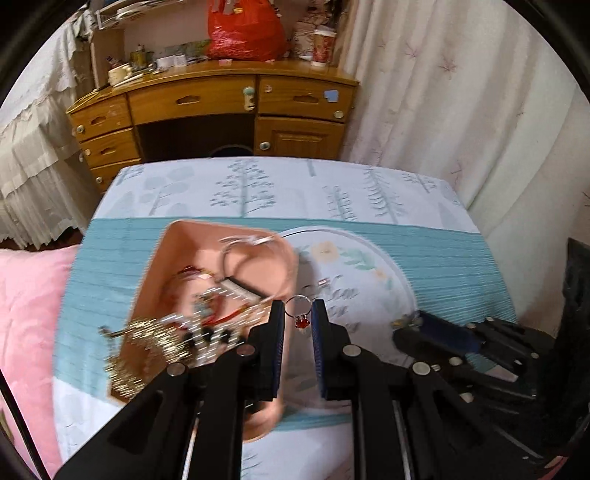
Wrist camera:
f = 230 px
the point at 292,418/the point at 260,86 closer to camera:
the point at 292,418
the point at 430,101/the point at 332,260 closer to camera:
the point at 332,260
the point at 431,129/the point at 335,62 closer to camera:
the point at 431,129
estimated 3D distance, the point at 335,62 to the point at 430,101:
635 millimetres
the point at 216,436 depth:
41 millimetres
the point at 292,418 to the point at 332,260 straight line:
169 millimetres
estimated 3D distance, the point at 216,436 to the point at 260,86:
825 millimetres
